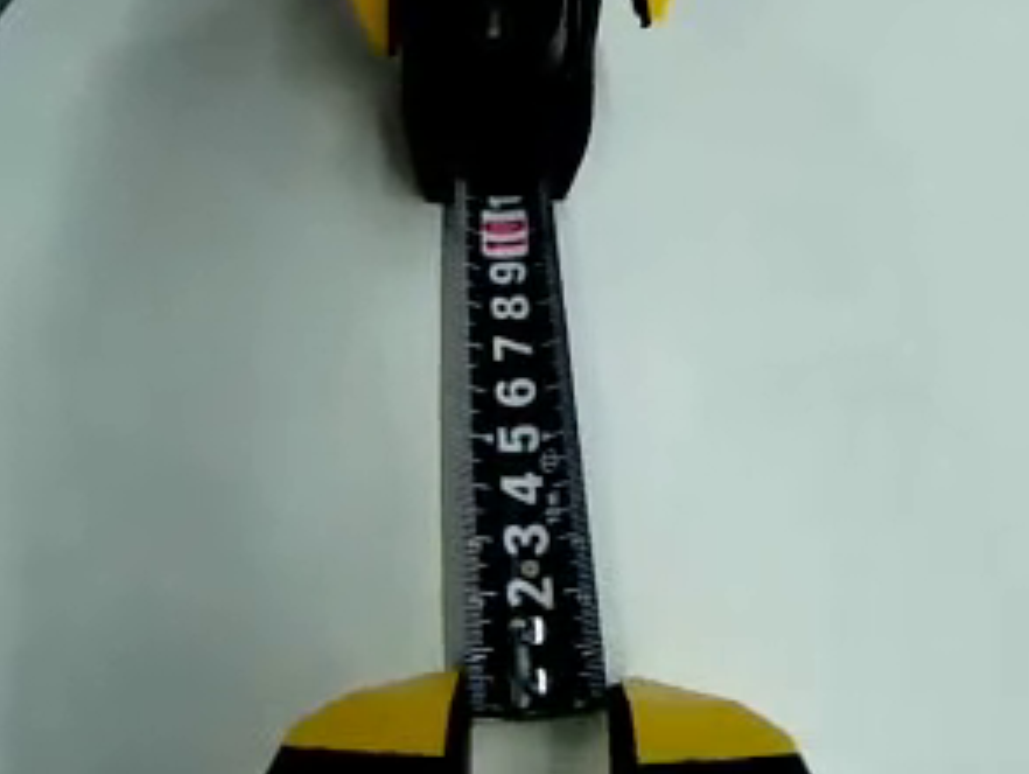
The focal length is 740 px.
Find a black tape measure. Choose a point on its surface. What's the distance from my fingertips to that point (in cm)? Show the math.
Where the fingertips would meet: at (570, 672), depth ≈ 12.5 cm
Black tape measure: at (530, 660), depth ≈ 11.7 cm
Ahead = object depth − fingertip depth = 11.7 − 12.5 = -0.8 cm
Right of the fingertips ≈ -0.7 cm
Down from the fingertips ≈ -0.6 cm
Distance = √(ahead² + right² + down²) = √((-0.8)² + (-0.7)² + (-0.6)²) = 1.2 cm
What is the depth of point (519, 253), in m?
0.162
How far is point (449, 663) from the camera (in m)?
0.124
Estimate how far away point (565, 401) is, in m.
0.146
